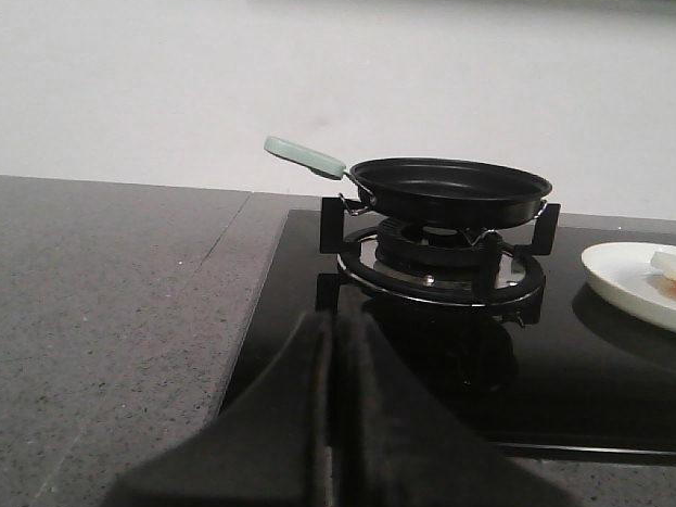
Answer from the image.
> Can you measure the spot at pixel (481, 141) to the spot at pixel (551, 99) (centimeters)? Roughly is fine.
Roughly 10 centimeters in a straight line.
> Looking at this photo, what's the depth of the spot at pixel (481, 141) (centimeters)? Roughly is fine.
The depth is 72 centimeters.
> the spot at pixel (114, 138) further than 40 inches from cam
Nope.
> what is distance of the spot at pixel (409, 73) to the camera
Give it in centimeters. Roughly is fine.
It's roughly 69 centimeters from the lens.
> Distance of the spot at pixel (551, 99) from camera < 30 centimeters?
Nope.
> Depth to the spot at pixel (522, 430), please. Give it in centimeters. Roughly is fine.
Roughly 27 centimeters.
